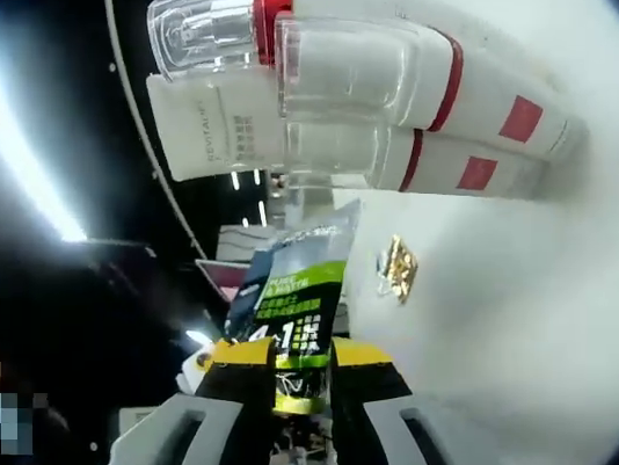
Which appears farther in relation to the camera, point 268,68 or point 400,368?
point 400,368

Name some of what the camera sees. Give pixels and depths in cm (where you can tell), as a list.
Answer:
- gold sachet (399, 268): 27.1 cm
- white tube (220, 138): 10.2 cm
- green-and-black pouch (298, 311)

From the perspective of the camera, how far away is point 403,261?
0.847ft

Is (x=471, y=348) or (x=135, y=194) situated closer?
(x=471, y=348)

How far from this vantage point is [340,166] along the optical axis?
0.257 ft

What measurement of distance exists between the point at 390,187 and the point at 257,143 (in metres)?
0.06

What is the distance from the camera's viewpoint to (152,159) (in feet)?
8.75

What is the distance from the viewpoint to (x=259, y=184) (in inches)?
202.15

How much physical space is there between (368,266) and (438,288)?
0.722ft

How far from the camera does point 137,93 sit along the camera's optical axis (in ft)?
6.61

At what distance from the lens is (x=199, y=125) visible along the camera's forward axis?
96 mm

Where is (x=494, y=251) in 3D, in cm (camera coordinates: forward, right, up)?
(11.9, 11.3, -1.1)

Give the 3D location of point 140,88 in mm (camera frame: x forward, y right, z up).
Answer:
(2003, -1954, 1687)

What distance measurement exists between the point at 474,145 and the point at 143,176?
343.4 cm

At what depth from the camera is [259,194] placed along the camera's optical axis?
511.5 centimetres

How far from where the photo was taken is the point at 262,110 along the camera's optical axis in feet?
0.30

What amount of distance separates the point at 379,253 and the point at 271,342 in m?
0.27

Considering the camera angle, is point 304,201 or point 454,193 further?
point 304,201
